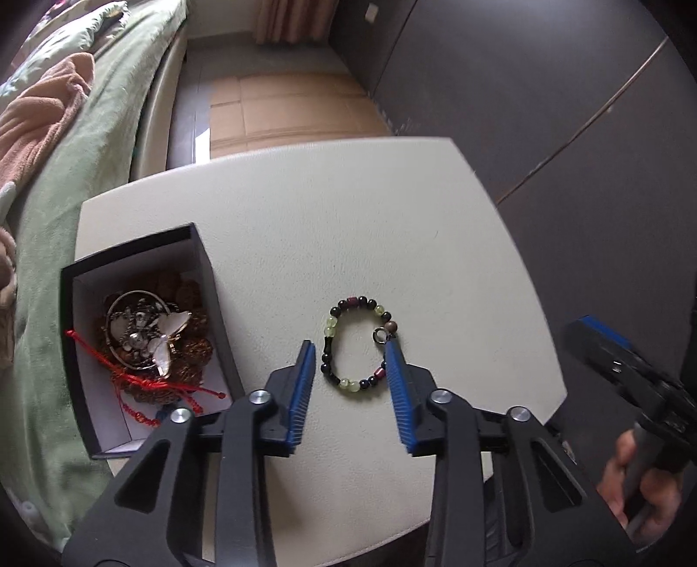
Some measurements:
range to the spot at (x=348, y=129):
90.7 cm.
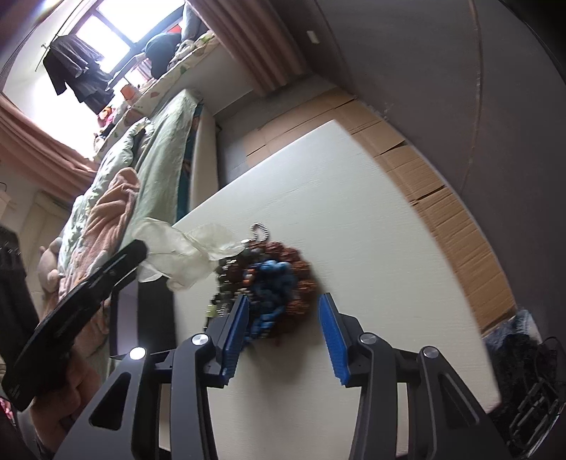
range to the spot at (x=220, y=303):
23.0 cm.
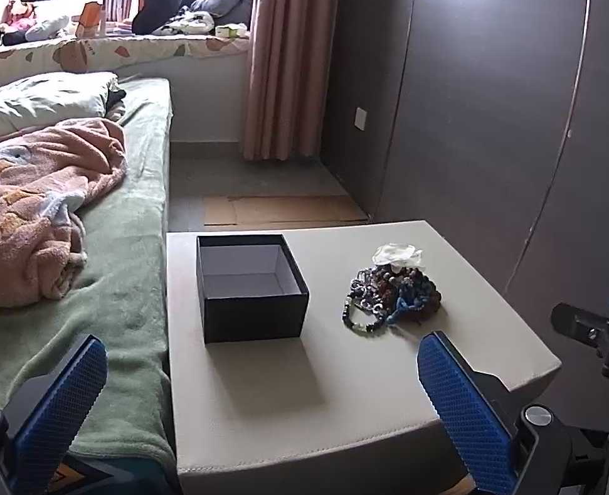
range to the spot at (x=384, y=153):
149.3 cm.
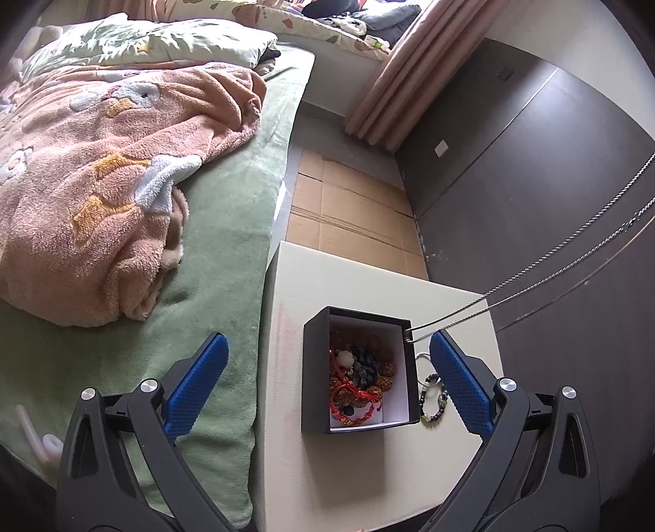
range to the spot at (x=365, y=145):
163.7 cm.
